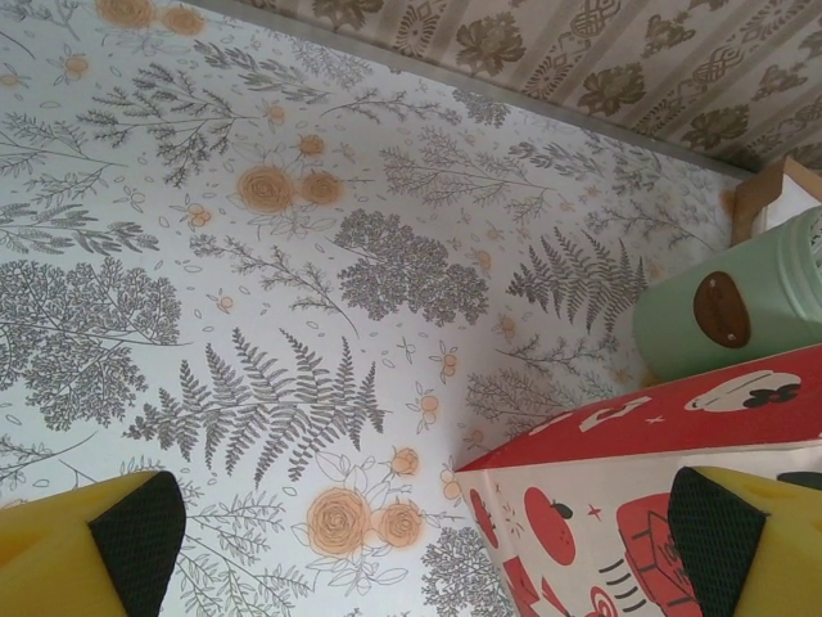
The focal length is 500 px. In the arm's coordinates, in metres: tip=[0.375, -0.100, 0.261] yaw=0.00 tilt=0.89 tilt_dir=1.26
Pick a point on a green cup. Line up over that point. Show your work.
Green cup: pixel (746, 305)
Going straight down, the gripper lands at: (283, 507)
Offset right in the picture ≈ 0.294 m
Offset up in the picture ≈ 0.128 m
Picture right, in the arm's axes = (cos(yaw), sin(yaw)) = (cos(0.00), sin(0.00)) = (1.000, 0.000)
Picture up, in the arm's axes = (-sin(yaw), cos(yaw)) = (0.000, 1.000)
Move = offset right * picture right + offset up * picture up = 0.294 * (1.000, 0.000) + 0.128 * (0.000, 1.000) = (0.294, 0.128) m
Goal = tip + move = (0.375, -0.100) + (0.294, 0.128) = (0.669, 0.028) m
Length of the move = sqrt(0.294^2 + 0.128^2) = 0.321 m
Lined up before moving (within 0.02 m)? 0.321 >= 0.02, so no
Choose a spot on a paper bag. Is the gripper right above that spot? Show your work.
Paper bag: pixel (569, 500)
Going straight down, the gripper lands at: (283, 507)
Offset right in the picture ≈ 0.112 m
Offset up in the picture ≈ 0.000 m
Picture right, in the arm's axes = (cos(yaw), sin(yaw)) = (cos(0.00), sin(0.00)) = (1.000, 0.000)
Picture up, in the arm's axes = (-sin(yaw), cos(yaw)) = (0.000, 1.000)
Move = offset right * picture right + offset up * picture up = 0.112 * (1.000, 0.000) + 0.000 * (0.000, 1.000) = (0.112, 0.000) m
Goal = tip + move = (0.375, -0.100) + (0.112, 0.000) = (0.487, -0.100) m
Length of the move = sqrt(0.112^2 + 0.000^2) = 0.112 m
Lined up (within 0.02 m)? 0.112 >= 0.02, so no
